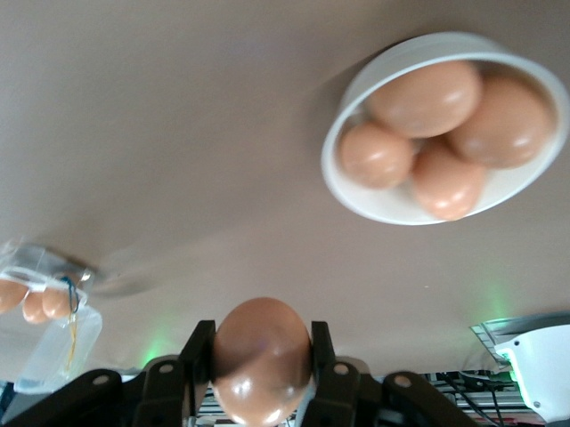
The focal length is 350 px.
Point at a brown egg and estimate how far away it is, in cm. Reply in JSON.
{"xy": [508, 131], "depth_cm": 16.1}
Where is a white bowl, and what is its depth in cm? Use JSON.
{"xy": [393, 205], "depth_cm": 23.0}
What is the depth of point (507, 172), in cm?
19.2
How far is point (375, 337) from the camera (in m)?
0.569
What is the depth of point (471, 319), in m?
0.479
